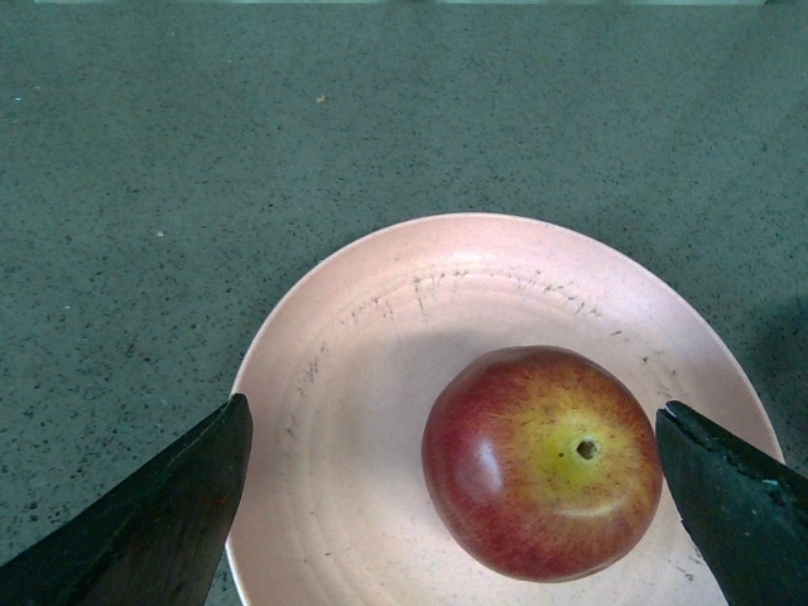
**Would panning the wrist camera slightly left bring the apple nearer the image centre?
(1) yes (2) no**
(2) no

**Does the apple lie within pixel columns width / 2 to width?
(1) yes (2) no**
(1) yes

